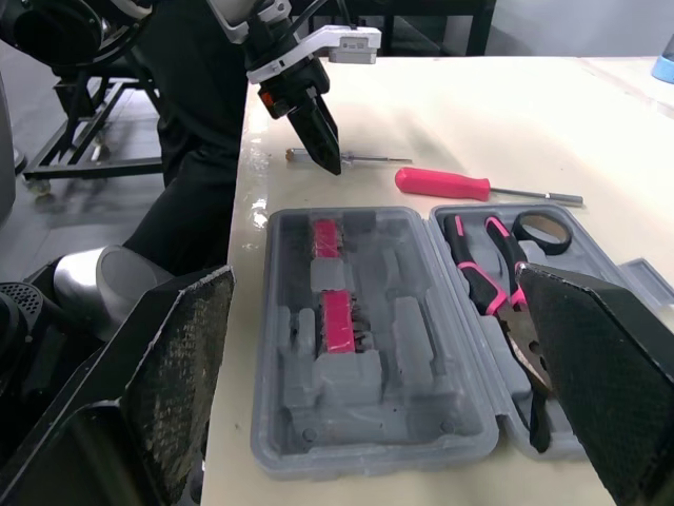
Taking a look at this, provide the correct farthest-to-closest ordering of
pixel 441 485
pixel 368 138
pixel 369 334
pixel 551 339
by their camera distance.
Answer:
1. pixel 368 138
2. pixel 369 334
3. pixel 441 485
4. pixel 551 339

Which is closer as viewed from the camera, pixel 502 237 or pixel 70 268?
pixel 502 237

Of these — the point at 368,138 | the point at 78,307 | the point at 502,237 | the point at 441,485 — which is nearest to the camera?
the point at 441,485

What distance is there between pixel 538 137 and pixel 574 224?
19.5 cm

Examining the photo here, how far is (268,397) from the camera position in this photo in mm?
207

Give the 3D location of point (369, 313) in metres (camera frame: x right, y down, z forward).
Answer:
(0.020, 0.035, 0.258)

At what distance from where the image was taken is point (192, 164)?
0.858 metres

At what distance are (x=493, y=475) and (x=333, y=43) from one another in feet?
1.042

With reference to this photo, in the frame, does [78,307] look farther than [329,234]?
Yes

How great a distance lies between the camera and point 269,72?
335mm

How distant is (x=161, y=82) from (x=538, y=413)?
877 millimetres

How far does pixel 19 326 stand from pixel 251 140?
280 mm

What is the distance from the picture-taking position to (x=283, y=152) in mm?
439

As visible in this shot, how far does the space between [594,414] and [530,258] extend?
0.772ft

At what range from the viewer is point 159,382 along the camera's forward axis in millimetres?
61

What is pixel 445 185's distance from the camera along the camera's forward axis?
0.364 metres

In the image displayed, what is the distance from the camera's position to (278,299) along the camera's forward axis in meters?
0.260

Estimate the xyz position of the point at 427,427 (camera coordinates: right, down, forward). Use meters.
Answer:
(0.045, 0.085, 0.205)

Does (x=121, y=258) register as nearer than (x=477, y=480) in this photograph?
No

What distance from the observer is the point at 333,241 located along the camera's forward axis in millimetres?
301

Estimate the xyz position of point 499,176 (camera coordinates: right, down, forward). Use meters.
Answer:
(0.160, -0.079, 0.404)

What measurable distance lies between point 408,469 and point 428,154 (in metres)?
0.326

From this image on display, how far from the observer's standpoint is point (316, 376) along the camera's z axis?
8.80 inches
